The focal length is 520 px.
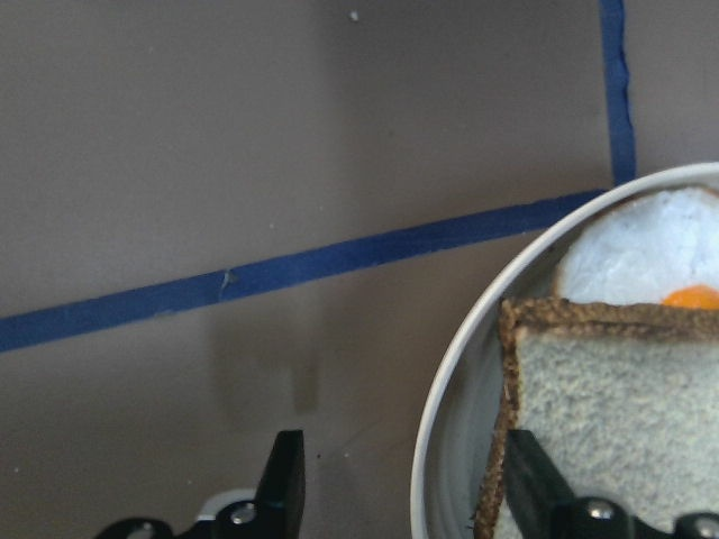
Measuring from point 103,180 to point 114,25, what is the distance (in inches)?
1.71

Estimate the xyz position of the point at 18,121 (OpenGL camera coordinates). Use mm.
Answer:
(-96, 42, -146)

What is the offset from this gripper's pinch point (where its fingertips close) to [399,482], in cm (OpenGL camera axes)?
(0.1, -1.9, -3.0)

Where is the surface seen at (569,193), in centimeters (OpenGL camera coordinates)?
(7.2, 2.7, -18.3)

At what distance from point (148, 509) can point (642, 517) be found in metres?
0.159

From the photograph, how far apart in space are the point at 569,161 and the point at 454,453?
0.359ft

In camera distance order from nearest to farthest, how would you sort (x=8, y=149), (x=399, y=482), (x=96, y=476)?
(x=8, y=149) → (x=96, y=476) → (x=399, y=482)

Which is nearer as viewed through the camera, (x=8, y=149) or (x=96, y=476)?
(x=8, y=149)

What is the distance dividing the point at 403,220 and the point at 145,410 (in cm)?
10.4

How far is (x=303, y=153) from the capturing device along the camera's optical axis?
0.162m

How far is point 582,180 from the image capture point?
183 mm

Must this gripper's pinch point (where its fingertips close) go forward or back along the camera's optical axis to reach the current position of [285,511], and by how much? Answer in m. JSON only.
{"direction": "back", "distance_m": 0.044}

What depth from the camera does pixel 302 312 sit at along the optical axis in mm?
171

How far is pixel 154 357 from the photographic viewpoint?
0.165 m

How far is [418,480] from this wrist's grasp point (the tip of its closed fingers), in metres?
0.009

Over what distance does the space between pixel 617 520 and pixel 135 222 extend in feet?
0.479

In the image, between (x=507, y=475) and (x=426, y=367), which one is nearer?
(x=507, y=475)

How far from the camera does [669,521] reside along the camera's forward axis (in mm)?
163

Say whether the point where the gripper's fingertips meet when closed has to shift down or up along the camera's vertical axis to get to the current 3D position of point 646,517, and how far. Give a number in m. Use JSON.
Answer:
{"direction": "down", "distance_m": 0.019}

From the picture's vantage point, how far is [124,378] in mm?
164

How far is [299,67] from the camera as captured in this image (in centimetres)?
15.8

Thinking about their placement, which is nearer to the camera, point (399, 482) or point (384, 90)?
point (384, 90)

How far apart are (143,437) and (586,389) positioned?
13.7 cm

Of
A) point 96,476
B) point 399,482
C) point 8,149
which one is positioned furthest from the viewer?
point 399,482

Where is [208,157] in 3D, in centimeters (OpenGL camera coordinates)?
(-4.7, 3.4, -15.7)

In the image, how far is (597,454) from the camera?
0.502 ft

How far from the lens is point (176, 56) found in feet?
0.494
